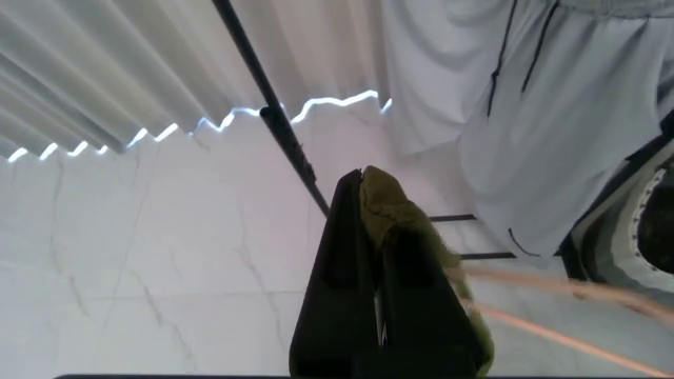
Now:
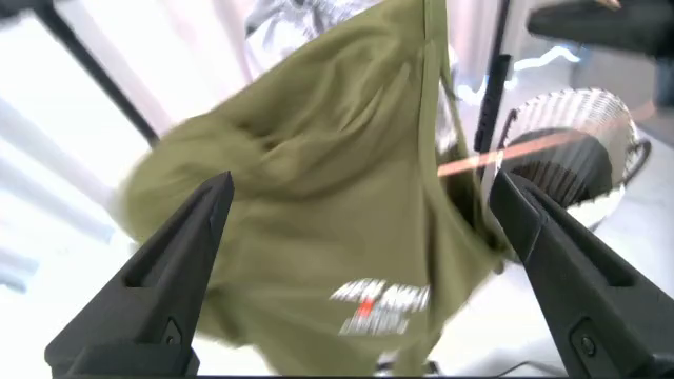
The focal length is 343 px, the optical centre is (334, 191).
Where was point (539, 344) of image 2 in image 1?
out of view
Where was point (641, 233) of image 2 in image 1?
out of view
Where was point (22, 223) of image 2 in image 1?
[124, 87]
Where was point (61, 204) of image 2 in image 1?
[157, 78]
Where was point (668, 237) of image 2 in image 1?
out of view
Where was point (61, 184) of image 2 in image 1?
[160, 58]
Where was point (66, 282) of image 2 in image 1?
[152, 151]
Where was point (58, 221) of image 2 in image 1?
[153, 93]
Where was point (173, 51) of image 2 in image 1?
out of view
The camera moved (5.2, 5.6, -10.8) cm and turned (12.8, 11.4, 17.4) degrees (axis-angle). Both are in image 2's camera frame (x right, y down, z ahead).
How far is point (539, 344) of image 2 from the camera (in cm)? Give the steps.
In image 1: out of view, so can't triangulate
Depth ≈ 105.7 cm
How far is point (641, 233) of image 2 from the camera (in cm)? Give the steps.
In image 1: out of view, so can't triangulate
Depth ≈ 119.7 cm
